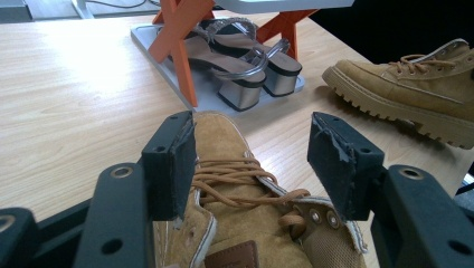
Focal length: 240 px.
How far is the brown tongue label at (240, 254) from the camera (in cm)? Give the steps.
Real size: about 2.8 cm
Opposite edges: (212, 254), (256, 254)
Apparent size = 256 - 212 = 44 px
Distance from the camera = focal length * real size / apparent size = 240 * 2.8 / 44 = 15.3 cm
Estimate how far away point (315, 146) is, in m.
0.111
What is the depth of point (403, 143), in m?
0.439
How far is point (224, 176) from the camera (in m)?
0.186
